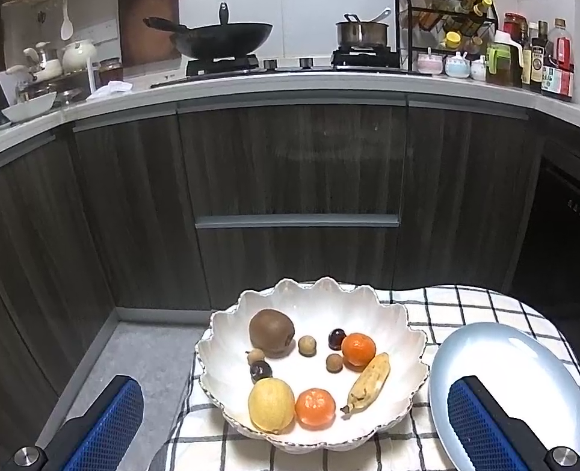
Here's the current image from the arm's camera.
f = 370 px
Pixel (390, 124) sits 90cm from the camera.
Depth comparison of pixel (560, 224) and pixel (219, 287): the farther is pixel (219, 287).
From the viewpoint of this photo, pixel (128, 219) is 109cm away.
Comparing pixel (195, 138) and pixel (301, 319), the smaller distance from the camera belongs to pixel (301, 319).
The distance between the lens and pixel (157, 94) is 89cm.
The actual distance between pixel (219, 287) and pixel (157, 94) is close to 63cm.
